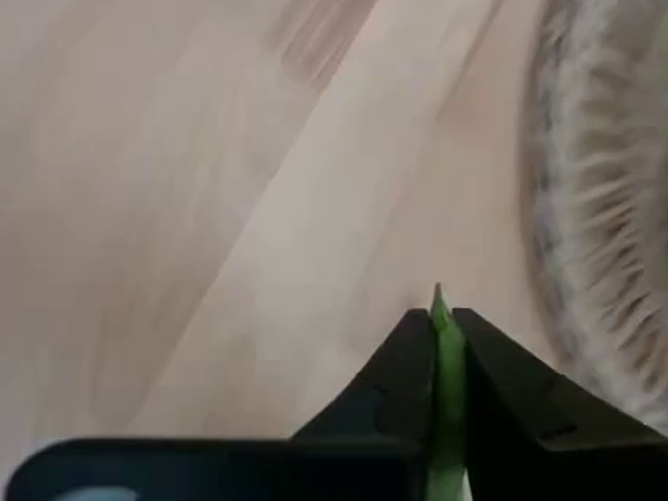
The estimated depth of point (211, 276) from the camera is 171 mm.
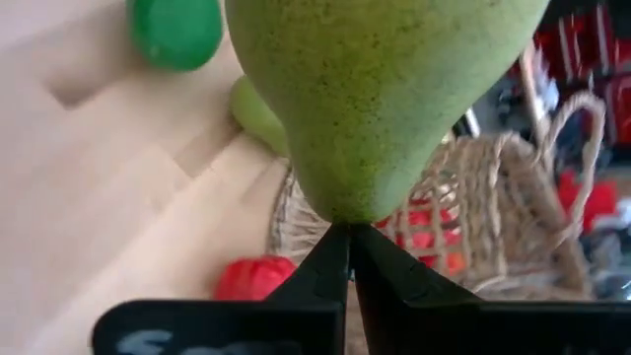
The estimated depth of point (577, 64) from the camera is 3191 mm.
